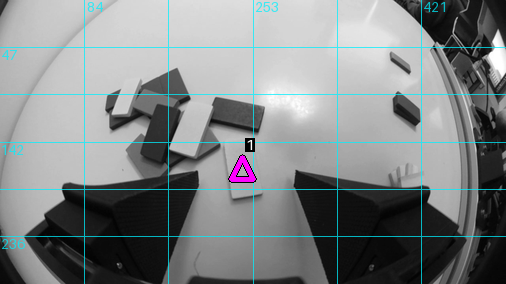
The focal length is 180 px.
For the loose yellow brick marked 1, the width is 2.1 centimetres.
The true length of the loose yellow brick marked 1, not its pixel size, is 4.2 centimetres.
